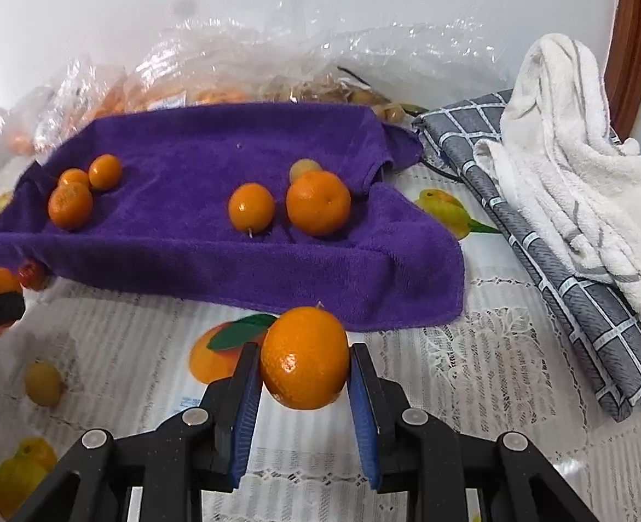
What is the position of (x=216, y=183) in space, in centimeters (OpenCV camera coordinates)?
(-8.6, -6.5, 26.7)

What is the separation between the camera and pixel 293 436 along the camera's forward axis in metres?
0.142

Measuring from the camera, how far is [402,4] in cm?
33.0

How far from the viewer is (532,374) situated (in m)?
0.160

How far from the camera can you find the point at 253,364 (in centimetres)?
10.4

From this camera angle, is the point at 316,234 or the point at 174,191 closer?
the point at 316,234

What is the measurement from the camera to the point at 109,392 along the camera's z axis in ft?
0.487

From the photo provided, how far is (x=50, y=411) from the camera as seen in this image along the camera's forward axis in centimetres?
13.3

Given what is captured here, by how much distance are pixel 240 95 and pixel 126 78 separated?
0.183m

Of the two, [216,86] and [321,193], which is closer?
[321,193]

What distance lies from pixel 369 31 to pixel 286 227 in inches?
8.89

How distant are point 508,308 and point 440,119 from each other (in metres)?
0.196

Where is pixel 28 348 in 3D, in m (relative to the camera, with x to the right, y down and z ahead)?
(-0.197, 0.058, 0.159)

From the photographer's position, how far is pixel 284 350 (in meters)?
0.107

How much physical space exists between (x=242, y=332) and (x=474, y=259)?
16.2 centimetres

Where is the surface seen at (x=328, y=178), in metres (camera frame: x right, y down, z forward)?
(0.005, -0.052, 0.209)

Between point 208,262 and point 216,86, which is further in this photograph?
point 216,86

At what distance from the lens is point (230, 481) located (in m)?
0.063

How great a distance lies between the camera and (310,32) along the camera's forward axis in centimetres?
31.8

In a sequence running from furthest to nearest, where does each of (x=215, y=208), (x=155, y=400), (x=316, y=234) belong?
1. (x=215, y=208)
2. (x=316, y=234)
3. (x=155, y=400)

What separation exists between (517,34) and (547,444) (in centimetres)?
48.2

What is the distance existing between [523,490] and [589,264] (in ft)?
0.625

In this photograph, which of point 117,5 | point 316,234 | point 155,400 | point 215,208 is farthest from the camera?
point 117,5
